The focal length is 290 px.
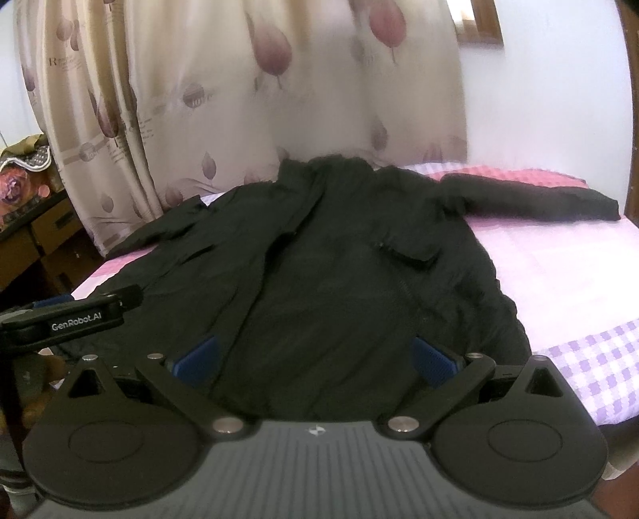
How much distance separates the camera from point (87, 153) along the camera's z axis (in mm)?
825

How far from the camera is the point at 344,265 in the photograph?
35.6 cm

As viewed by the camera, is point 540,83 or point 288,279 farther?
point 540,83

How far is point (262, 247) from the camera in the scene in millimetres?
439

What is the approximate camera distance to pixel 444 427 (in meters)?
0.052

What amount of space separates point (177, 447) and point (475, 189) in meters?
0.494

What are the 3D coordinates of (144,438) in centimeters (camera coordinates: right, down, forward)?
(-3.4, 3.4, 4.6)

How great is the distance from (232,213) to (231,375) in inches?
16.34

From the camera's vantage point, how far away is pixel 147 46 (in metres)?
0.568

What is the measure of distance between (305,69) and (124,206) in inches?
32.34

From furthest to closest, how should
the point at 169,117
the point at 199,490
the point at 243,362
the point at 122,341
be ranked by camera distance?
1. the point at 169,117
2. the point at 122,341
3. the point at 243,362
4. the point at 199,490

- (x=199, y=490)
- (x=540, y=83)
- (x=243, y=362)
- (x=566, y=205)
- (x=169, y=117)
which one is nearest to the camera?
(x=199, y=490)

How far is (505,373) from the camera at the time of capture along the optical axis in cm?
7.5

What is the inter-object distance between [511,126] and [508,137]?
0.030 m

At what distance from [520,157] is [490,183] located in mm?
323

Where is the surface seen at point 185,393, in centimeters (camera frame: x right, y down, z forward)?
(-3.3, 3.2, 6.7)

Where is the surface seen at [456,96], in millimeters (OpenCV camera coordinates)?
(329, -403, 559)

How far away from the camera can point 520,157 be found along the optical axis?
1.968ft

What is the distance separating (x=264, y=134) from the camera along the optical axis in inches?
28.98

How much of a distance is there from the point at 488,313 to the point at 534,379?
16.7cm

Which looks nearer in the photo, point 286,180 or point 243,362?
point 243,362

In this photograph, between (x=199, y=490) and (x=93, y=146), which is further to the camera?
(x=93, y=146)

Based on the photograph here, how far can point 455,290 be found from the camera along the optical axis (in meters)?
0.273
